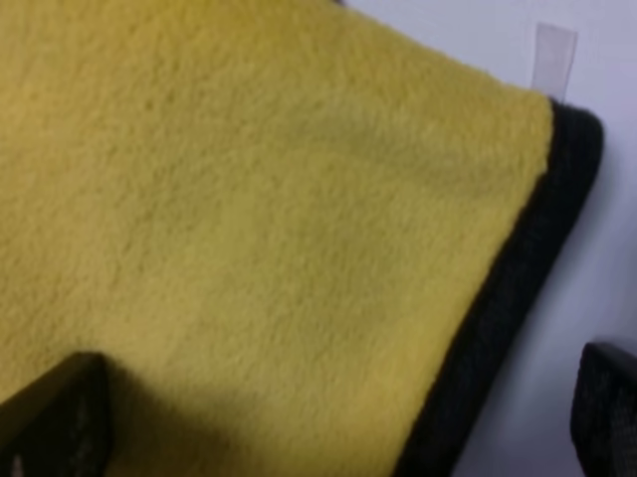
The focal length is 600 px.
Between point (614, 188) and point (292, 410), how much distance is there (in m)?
0.073

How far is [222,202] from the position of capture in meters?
0.103

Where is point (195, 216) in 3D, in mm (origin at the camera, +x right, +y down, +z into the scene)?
(-21, -4, 103)

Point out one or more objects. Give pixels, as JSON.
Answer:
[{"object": "towel", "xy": [517, 277]}]

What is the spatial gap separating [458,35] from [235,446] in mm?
85

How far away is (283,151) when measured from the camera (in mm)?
100

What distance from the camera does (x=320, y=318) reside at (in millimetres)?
108

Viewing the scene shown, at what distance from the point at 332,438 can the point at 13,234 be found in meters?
0.067

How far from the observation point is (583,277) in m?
0.118

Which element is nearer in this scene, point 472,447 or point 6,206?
point 6,206

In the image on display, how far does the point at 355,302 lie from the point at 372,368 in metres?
0.013

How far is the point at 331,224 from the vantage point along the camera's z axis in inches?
4.08

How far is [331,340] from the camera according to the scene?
0.356 feet

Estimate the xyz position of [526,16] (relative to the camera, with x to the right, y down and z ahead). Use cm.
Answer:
(3.6, -3.9, 10.7)

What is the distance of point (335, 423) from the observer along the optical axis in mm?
112

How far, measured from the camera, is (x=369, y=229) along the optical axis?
10.4 centimetres

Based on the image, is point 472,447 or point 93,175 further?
point 472,447

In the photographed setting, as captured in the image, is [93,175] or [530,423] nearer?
[93,175]
